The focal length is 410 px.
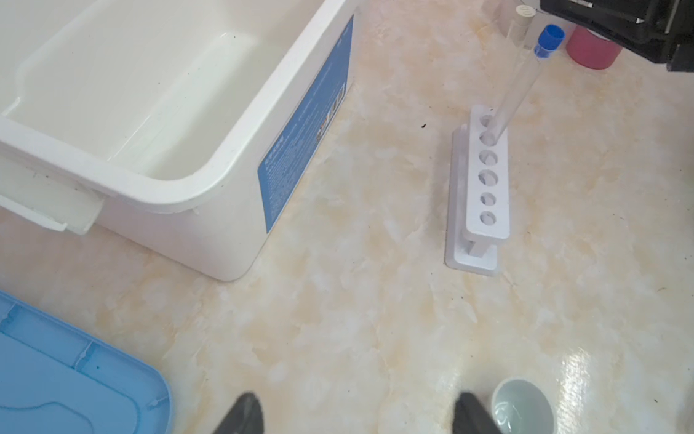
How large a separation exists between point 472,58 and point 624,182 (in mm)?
223

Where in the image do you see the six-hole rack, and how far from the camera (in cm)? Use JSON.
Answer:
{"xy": [480, 194], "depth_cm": 36.0}

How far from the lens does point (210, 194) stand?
211 millimetres

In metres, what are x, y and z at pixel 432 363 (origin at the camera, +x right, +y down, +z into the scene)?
(0.069, 0.109, 0.343)

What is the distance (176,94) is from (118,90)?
72 millimetres

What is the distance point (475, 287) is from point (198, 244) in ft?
0.78

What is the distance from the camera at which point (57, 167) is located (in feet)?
0.69

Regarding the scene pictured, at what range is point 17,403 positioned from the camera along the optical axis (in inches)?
12.37

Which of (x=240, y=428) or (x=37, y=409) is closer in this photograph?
(x=240, y=428)

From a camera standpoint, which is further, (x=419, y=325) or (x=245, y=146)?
(x=419, y=325)

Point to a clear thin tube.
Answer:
(514,93)

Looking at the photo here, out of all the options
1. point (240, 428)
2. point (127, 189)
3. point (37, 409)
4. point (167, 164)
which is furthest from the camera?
point (167, 164)

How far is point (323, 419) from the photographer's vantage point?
322 millimetres

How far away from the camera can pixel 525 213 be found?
411 millimetres

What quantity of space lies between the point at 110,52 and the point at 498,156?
1.230 ft

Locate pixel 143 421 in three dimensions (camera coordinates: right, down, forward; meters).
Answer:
(-0.147, 0.138, 0.315)

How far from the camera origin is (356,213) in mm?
405

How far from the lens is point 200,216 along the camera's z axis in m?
0.25

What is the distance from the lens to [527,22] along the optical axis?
0.51 m
